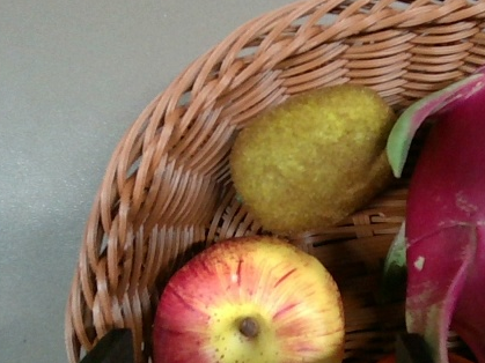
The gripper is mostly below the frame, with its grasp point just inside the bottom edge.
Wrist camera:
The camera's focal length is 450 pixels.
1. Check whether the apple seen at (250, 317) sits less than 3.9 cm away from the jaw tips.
Yes.
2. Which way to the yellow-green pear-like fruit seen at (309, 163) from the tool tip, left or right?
Right.
